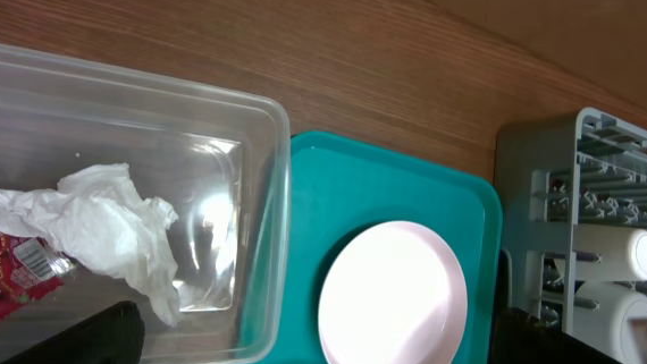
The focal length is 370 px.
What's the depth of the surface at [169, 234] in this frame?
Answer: About 32.4 cm
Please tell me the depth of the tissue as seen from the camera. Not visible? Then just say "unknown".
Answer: About 25.4 cm
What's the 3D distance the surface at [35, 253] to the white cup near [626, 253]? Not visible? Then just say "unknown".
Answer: About 56.5 cm
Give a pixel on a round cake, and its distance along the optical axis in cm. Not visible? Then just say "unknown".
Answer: unknown
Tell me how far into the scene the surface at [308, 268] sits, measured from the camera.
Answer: About 37.3 cm
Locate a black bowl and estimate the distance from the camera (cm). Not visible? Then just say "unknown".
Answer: unknown
